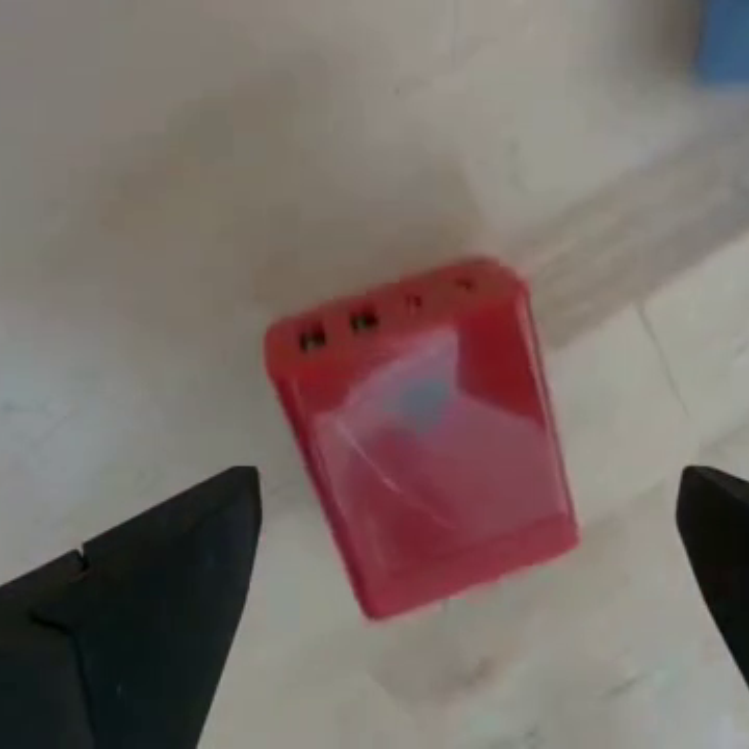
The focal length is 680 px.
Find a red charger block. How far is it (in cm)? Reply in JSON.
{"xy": [406, 365], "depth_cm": 10.6}
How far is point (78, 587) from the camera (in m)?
0.065
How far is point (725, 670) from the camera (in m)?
0.199
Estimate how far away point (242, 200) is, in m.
0.118
